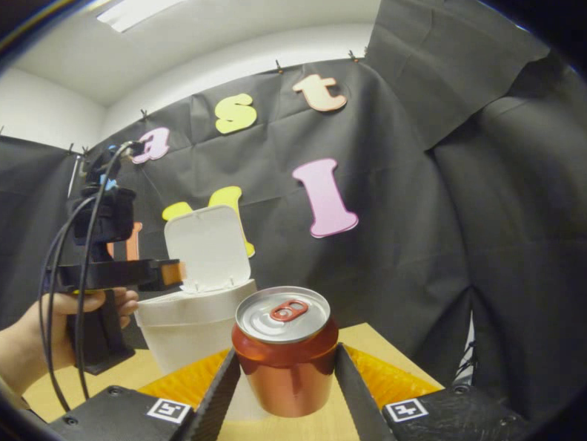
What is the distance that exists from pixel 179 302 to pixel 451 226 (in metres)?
0.844

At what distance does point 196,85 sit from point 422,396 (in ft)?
5.352

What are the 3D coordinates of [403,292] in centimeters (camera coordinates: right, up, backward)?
(38.4, -27.1, -71.8)

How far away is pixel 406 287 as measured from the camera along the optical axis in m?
0.718

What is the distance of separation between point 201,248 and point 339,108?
2.715 ft

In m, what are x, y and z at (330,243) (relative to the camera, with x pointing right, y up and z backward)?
(0.125, -0.089, -0.790)

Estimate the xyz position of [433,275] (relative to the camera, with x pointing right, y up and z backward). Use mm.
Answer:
(488, -204, -694)

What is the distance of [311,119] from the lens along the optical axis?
0.906 m

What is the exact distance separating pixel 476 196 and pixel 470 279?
1.106 feet

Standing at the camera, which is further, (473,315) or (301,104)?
(301,104)

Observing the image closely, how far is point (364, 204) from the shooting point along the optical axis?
2.625 ft

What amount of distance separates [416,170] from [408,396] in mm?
871

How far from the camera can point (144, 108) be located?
118.1 cm

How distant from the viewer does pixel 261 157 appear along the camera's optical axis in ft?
3.021

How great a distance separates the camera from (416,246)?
0.734 metres

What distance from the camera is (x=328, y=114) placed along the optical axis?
0.897m

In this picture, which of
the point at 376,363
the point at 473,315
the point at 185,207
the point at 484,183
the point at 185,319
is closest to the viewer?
the point at 376,363

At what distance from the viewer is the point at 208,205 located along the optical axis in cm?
89.1

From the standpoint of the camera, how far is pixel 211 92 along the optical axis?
3.372 feet

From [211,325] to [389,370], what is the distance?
277 millimetres

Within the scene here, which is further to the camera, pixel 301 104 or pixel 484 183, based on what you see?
pixel 301 104

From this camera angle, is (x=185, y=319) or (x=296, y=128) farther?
(x=296, y=128)

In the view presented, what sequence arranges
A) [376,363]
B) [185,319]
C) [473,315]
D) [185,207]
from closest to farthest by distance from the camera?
[376,363], [185,319], [473,315], [185,207]
